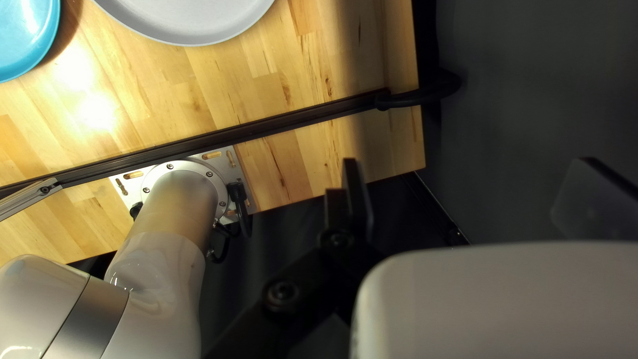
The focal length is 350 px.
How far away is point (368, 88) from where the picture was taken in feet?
1.644

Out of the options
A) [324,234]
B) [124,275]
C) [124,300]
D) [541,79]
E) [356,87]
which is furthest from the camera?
[356,87]

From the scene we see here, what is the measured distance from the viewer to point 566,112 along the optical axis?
36.5 cm

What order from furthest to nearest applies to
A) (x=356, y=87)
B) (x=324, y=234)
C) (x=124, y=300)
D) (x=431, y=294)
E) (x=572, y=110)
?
(x=356, y=87) > (x=572, y=110) > (x=124, y=300) > (x=324, y=234) > (x=431, y=294)

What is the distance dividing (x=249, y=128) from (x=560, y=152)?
0.386 meters

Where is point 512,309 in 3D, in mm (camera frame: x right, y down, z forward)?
(36, 24, 65)

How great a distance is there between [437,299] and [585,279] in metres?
0.030

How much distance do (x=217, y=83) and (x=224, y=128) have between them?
0.064 m

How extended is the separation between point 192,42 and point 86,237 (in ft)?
1.197

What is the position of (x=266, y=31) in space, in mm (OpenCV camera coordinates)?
(-62, -187, 448)

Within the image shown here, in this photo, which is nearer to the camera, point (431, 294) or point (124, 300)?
point (431, 294)

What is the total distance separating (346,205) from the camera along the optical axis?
122 millimetres

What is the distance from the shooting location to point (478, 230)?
2.059 ft

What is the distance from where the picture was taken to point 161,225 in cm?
39.4

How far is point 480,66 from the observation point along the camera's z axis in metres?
0.486

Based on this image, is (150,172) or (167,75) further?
(150,172)

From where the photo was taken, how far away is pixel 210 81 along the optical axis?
47.0 centimetres

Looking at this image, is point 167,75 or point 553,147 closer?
point 553,147

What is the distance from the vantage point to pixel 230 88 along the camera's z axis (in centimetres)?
47.7

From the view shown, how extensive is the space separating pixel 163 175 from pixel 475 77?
46.9 cm

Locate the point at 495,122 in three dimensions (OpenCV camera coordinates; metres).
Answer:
(0.250, -0.077, 0.490)

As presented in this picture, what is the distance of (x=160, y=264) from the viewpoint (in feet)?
1.170

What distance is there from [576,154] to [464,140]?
9.06 inches
